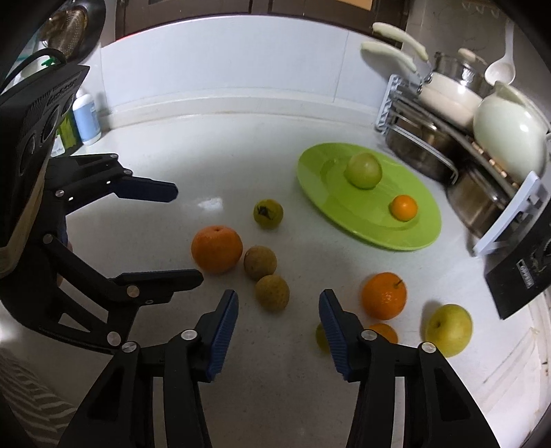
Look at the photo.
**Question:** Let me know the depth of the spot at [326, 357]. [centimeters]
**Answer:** 14.0 cm

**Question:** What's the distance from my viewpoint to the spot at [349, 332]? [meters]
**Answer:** 0.080 m

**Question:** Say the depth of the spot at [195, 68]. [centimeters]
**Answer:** 33.3 cm

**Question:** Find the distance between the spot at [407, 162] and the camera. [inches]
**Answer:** 14.3 in

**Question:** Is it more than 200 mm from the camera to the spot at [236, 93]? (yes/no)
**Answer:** Yes

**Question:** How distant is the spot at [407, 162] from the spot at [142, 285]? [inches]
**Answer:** 18.5 in

